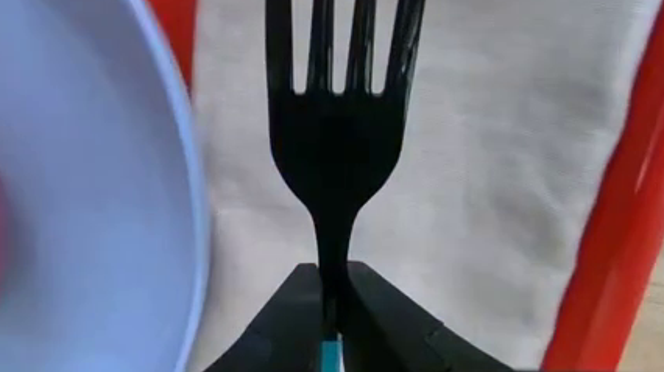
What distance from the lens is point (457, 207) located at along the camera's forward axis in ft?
0.505

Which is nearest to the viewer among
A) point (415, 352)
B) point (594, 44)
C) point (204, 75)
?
point (415, 352)

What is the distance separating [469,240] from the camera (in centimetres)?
15.5

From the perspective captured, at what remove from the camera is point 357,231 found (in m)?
0.162

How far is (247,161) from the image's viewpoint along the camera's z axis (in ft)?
0.535

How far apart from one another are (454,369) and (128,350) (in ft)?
0.548

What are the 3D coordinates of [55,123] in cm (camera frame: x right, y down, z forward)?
(-10.2, -2.3, 17.6)

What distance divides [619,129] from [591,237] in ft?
0.097

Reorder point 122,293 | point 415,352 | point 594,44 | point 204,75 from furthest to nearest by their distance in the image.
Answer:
point 122,293
point 204,75
point 594,44
point 415,352

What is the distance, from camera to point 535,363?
155mm

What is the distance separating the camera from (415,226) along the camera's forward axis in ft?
0.518

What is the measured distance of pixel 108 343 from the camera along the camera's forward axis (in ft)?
0.635

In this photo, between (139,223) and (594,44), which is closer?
(594,44)

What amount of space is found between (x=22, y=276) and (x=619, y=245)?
0.212 m

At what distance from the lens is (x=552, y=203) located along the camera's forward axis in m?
0.148

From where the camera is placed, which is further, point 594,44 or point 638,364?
point 638,364

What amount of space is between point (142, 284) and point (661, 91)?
0.171 meters

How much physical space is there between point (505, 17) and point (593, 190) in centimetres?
5.2

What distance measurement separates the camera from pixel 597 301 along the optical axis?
0.475ft

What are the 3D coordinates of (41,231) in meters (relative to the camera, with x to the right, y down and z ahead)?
(-0.116, 0.018, 0.188)

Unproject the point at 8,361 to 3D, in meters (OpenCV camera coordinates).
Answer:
(-0.140, 0.077, 0.202)

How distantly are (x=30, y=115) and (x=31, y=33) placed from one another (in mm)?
30

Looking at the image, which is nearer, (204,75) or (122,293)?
(204,75)
